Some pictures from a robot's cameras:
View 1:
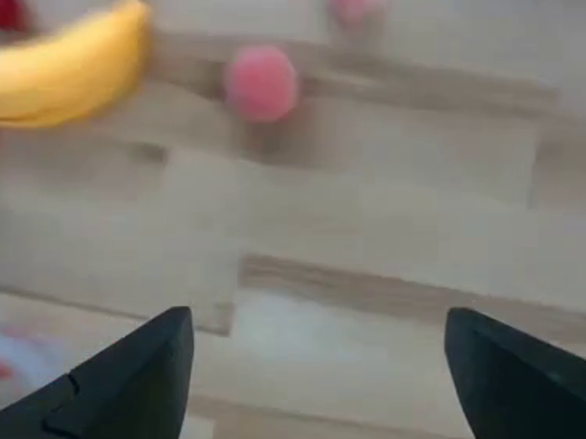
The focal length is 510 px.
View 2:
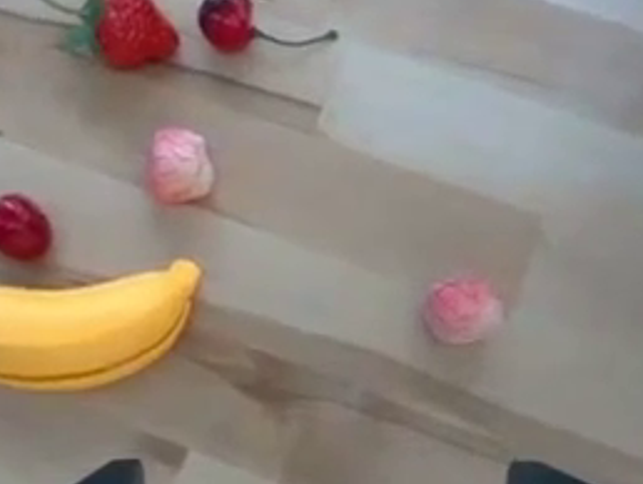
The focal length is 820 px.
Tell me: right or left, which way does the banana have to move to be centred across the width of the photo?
Right.
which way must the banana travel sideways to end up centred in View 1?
Right.
